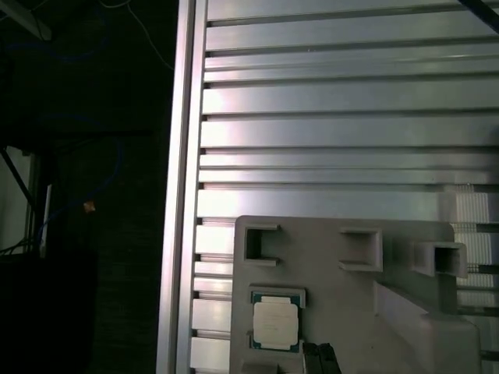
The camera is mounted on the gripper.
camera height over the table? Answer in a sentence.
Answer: It's 0.33 metres up.
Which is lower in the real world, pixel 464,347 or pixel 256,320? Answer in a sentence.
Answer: Pixel 256,320 is lower.
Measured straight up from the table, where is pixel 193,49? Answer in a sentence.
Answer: It's 0.00 metres up.
